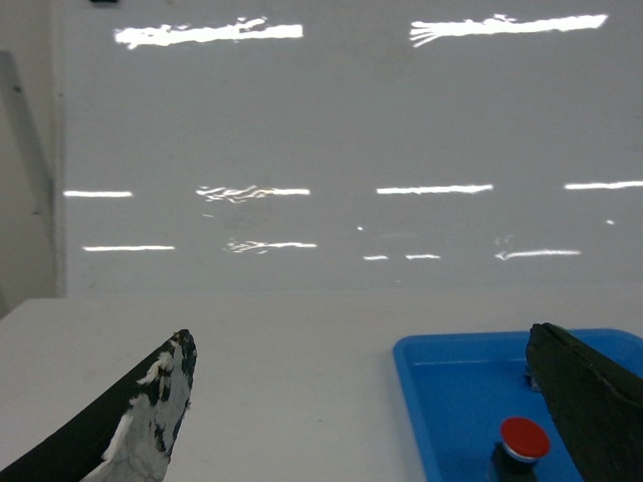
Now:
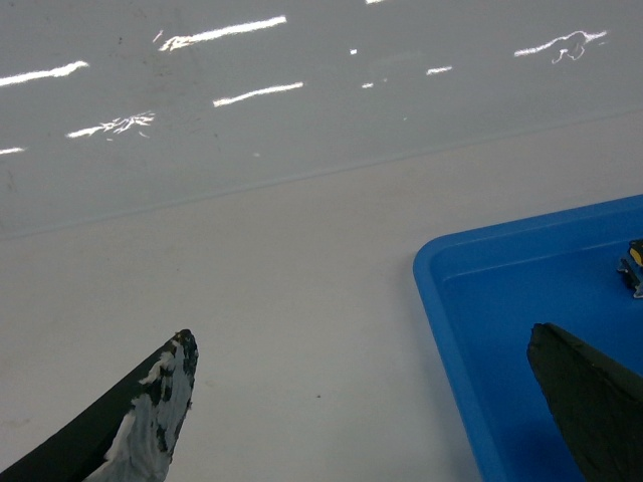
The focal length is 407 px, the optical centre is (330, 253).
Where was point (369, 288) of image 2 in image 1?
[361, 365]
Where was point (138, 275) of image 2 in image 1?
[194, 335]
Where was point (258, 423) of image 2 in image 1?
[276, 433]
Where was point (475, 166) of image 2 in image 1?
[442, 305]
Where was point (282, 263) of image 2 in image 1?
[302, 342]
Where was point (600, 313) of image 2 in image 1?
[511, 397]
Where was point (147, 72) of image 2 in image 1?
[237, 208]
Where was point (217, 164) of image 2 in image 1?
[264, 273]
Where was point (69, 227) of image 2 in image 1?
[143, 298]
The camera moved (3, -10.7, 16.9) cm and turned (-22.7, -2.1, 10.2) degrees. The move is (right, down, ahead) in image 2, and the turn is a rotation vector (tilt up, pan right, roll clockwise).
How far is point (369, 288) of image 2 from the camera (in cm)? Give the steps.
In image 1: (361, 365)
Lens distortion: small
Without the rotation = (361, 365) rotated by (22.7, 2.1, -10.2) degrees = (380, 193)
Parallax in y = 193 − 288 = -95 px
Pixels from centre = 193 − 253 = -60 px
Depth = (focal length × move down − pixels from centre × move ahead) / parallax = (407 × (-10.7) − (-60) × 16.9) / (-95) = (-4354.9 − (-1014)) / (-95) = -3340.9 / (-95) = 35.2 cm
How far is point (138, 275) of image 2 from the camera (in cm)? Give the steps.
In image 1: (194, 335)
Lens distortion: small
Without the rotation = (194, 335) rotated by (22.7, 2.1, -10.2) degrees = (214, 194)
Parallax in y = 194 − 275 = -81 px
Pixels from centre = 194 − 253 = -59 px
Depth = (focal length × move down − pixels from centre × move ahead) / parallax = (407 × (-10.7) − (-59) × 16.9) / (-81) = (-4354.9 − (-997.1)) / (-81) = -3357.8 / (-81) = 41.5 cm
